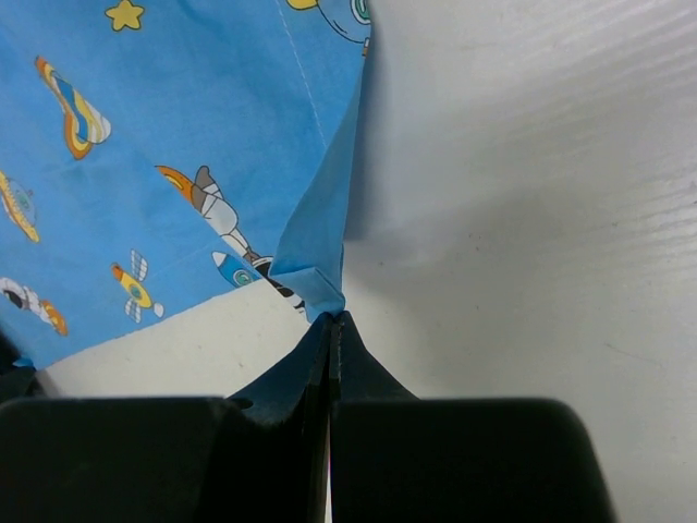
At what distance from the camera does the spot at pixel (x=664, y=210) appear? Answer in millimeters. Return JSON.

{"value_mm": 132}

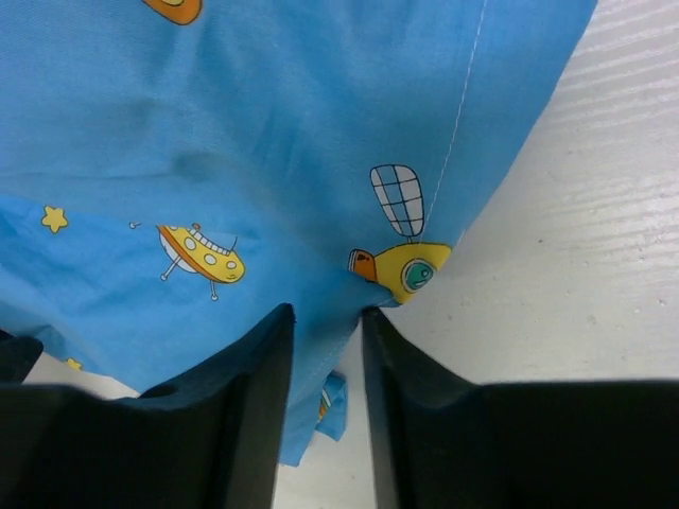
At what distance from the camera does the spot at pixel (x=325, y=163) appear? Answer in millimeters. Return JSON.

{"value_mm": 132}

